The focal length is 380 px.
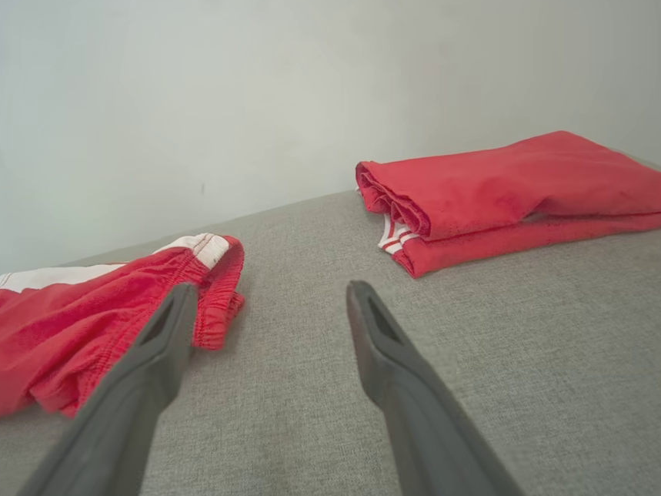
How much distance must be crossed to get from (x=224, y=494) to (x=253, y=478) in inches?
0.58

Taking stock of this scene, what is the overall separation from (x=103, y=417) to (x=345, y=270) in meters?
0.23

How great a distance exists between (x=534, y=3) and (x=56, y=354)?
0.67 meters

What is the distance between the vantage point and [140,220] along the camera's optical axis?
593 millimetres

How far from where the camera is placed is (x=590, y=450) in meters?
0.16

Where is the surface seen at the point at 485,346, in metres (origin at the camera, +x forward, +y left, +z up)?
(0.210, -0.083, -0.053)

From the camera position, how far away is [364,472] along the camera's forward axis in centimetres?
15.9

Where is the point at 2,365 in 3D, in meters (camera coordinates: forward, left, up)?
(0.203, 0.203, -0.072)

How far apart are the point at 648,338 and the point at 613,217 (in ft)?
0.35

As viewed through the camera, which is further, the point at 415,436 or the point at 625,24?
the point at 625,24

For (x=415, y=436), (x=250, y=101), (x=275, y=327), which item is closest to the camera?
(x=415, y=436)

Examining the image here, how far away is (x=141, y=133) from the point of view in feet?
1.78

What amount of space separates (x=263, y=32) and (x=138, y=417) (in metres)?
0.55

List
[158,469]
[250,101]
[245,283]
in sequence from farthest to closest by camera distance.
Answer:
[250,101] → [245,283] → [158,469]

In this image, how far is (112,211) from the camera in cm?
57.9

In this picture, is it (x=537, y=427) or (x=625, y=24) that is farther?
(x=625, y=24)

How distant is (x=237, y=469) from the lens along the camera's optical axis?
16.5 cm

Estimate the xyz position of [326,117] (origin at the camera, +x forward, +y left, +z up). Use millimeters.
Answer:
(575, 8, 189)

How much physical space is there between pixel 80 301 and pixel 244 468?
0.16 metres

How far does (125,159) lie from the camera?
0.55 meters

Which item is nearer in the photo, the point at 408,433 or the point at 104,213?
the point at 408,433

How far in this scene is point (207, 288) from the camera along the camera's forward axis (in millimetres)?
234

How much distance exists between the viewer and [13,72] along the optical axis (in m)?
0.48
